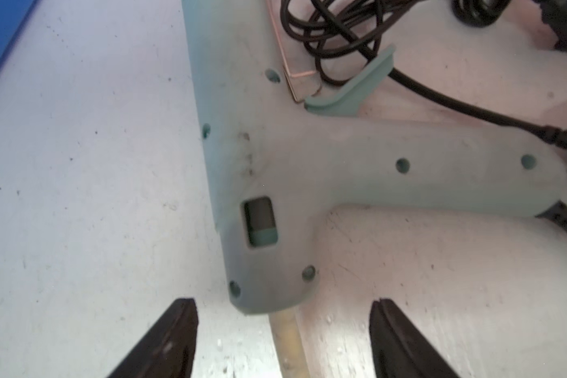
**Is the pale green glue gun at 233,107 leftward or rightward of the gripper?**
The pale green glue gun at 233,107? left.

**The pale green glue gun at 233,107: still ahead of the fingertips after they advance 30 mm in the direction they face?**
yes

